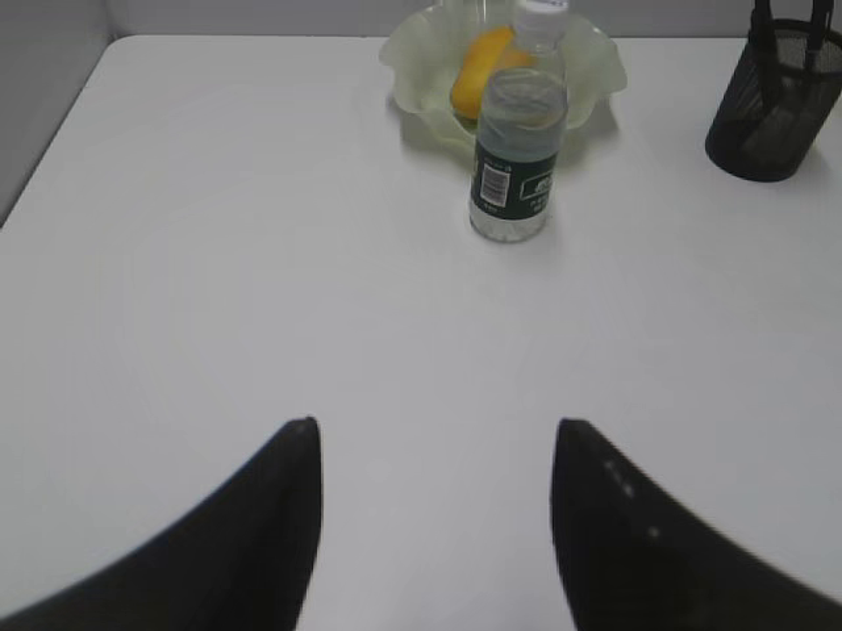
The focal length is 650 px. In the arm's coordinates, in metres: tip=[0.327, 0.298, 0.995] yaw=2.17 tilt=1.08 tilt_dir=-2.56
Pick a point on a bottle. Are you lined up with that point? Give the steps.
Bottle: at (517, 140)
Where the gripper would land if it went straight down: below the picture
Offset right in the picture ≈ 0.062 m
Offset up in the picture ≈ 0.298 m
Picture right, in the arm's axes = (cos(yaw), sin(yaw)) = (cos(2.17), sin(2.17)) = (-0.564, 0.826)
Picture up, in the arm's axes = (-sin(yaw), cos(yaw)) = (-0.826, -0.564)
Move = offset right × picture right + offset up × picture up = 0.062 × (-0.564, 0.826) + 0.298 × (-0.826, -0.564) = (-0.281, -0.117) m
Goal = tip + move = (0.327, 0.298) + (-0.281, -0.117) = (0.046, 0.181) m
Distance to move = √((-0.281)² + (-0.117)²) = 0.304 m
Lined up (within 0.02 m)? 0.304 ≥ 0.02, so no
